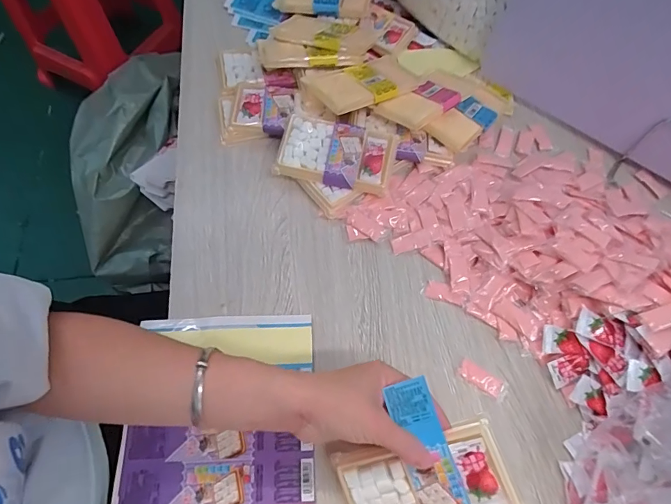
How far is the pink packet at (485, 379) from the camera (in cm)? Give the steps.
Endpoints: (459, 366), (506, 394)
Actual size ≈ 5.5 cm
Apparent size = √((506 - 459)² + (394 - 366)²) = 55 px
Focal length ≈ 410 px
Distance = focal length × actual size / apparent size = 410 × 5.5 / 55 = 41.0 cm
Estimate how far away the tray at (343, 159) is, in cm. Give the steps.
Endpoints: (280, 143), (392, 167)
Actual size ≈ 13.4 cm
Apparent size = √((392 - 280)² + (167 - 143)²) = 115 px
Distance = focal length × actual size / apparent size = 410 × 13.4 / 115 = 47.8 cm
